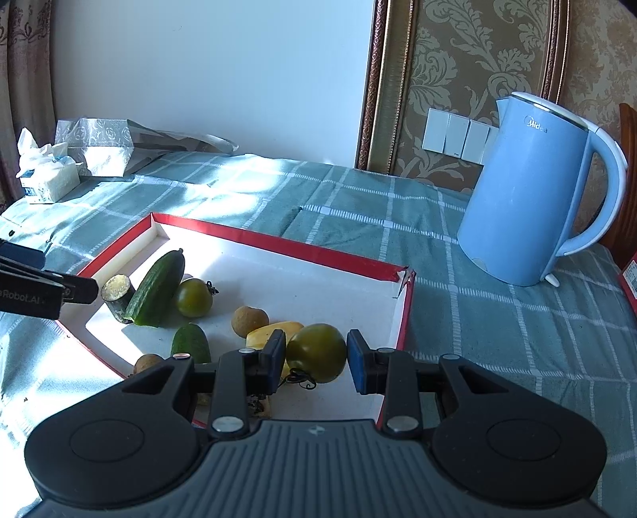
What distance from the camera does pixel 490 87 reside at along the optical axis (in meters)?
0.435

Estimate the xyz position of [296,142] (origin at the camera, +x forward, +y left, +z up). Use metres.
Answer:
(0.641, 0.045, 0.282)

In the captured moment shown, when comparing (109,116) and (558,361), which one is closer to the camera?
(558,361)

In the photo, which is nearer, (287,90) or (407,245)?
(407,245)

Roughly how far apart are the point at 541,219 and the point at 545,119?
0.119 meters

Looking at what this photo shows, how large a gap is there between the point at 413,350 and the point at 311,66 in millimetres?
579

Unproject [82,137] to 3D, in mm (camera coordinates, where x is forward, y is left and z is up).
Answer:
(457, 513, 281)

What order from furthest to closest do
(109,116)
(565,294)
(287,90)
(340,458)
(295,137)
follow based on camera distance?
(109,116)
(295,137)
(287,90)
(565,294)
(340,458)

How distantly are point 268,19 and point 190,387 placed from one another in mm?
711

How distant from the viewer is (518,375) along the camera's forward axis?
0.223 metres

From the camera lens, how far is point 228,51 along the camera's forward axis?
547 mm

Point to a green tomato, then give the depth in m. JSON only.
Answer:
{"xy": [316, 353], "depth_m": 0.133}

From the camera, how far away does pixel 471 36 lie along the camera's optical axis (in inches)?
15.11

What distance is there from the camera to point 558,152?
22.9cm

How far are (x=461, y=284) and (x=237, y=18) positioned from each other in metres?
0.710

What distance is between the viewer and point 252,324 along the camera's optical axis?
0.233 meters

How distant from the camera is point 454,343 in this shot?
10.07 inches

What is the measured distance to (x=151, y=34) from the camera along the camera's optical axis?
54.2cm
